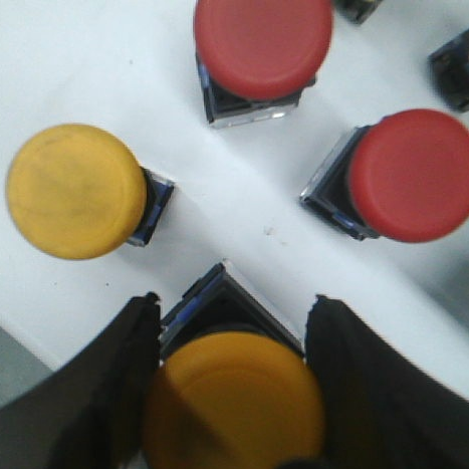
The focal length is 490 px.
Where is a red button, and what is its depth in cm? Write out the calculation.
Location: (261, 47)
Edges: (197, 49), (326, 49)
Apparent span = 326 - 197 = 129 px
Physical span ~ 3.6 cm
Distance = focal length * physical span / apparent span = 490 * 3.6 / 129 = 13.7 cm
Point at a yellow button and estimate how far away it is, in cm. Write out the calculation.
Location: (76, 188)
Edges: (6, 191), (146, 191)
Apparent span = 146 - 6 = 140 px
Physical span ~ 3.8 cm
Distance = focal length * physical span / apparent span = 490 * 3.8 / 140 = 13.3 cm
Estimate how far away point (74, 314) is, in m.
0.21
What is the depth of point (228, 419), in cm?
9.0
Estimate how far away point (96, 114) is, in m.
0.21
